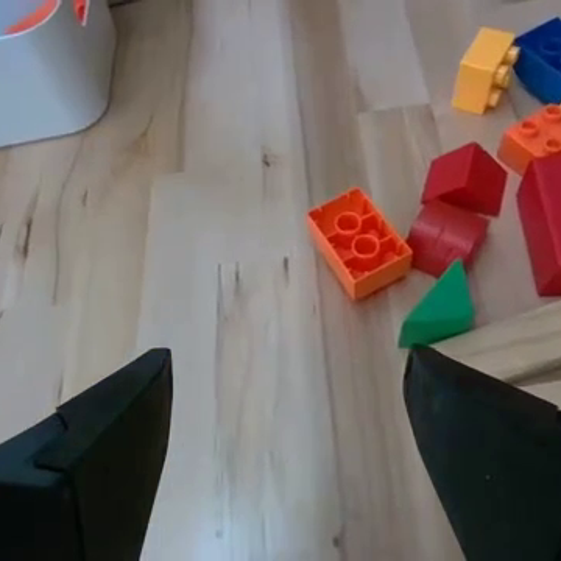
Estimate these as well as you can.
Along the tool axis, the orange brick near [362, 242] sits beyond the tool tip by 14.3 centimeters.
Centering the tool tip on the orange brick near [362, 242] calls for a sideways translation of 4.9 centimeters right.
